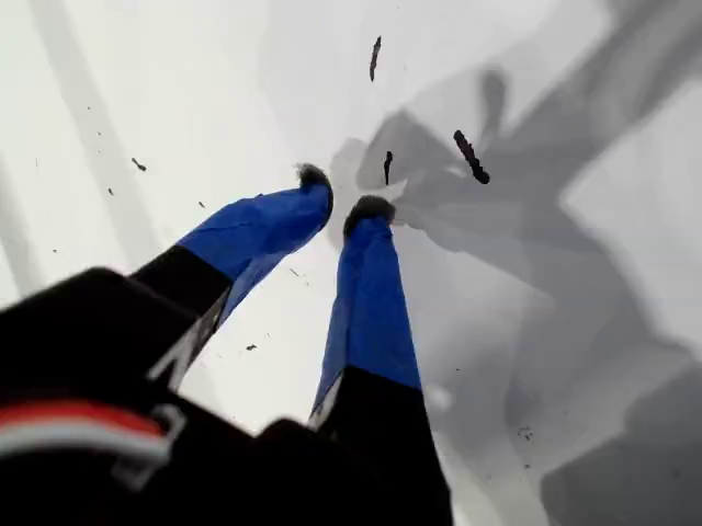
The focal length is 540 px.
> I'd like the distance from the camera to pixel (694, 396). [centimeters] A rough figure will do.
~13 centimeters
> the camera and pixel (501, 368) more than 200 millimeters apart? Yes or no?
no
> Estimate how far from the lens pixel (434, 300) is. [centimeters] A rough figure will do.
~17 centimeters
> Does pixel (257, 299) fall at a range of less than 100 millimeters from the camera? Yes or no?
no
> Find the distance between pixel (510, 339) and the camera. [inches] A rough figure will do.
~6 inches
